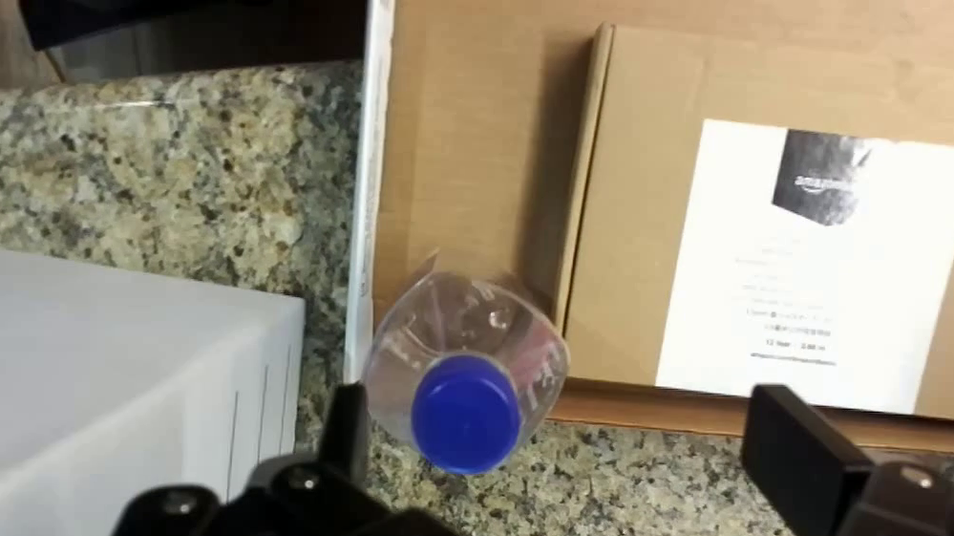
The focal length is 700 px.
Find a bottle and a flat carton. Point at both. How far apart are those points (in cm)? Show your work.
Bottle: pixel (467, 410), depth: about 18.9 cm
Flat carton: pixel (817, 277), depth: about 33.1 cm
Difference in the image plane: about 18.0 cm
Depth difference = 33.1 - 18.9 = 14.2 cm
Total distance = sqrt(difference in the image plane^2 + depth difference^2) = sqrt(18.0^2 + 14.2^2) = 22.9 cm
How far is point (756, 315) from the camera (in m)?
0.336
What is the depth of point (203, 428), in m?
0.227
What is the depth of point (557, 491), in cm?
39.1
